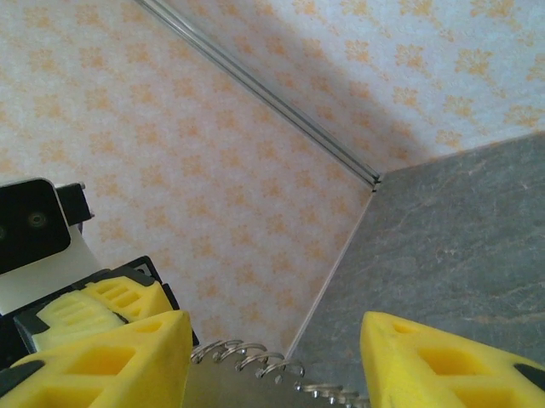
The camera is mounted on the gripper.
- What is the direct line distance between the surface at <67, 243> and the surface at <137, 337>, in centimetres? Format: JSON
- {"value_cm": 13.9}
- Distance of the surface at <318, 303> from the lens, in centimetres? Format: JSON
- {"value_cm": 76.3}
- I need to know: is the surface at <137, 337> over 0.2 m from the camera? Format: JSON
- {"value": false}
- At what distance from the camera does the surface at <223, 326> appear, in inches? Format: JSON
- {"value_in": 30.5}
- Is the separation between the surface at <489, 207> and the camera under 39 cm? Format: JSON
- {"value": false}
